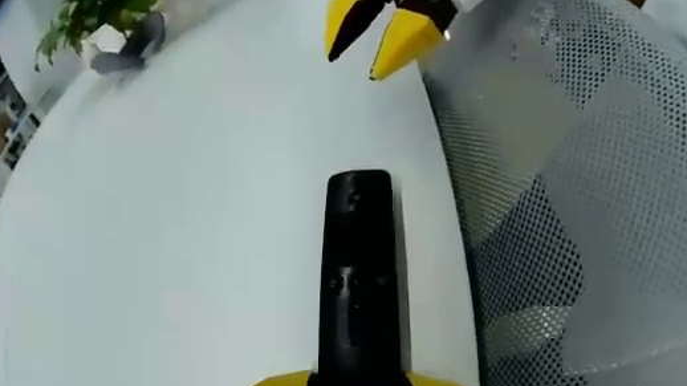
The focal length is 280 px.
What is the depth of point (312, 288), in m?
0.146
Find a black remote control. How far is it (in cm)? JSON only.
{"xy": [358, 311], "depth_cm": 12.0}
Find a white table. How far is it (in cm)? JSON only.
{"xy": [166, 251], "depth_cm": 15.7}
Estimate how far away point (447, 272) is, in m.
0.147
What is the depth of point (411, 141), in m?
0.190
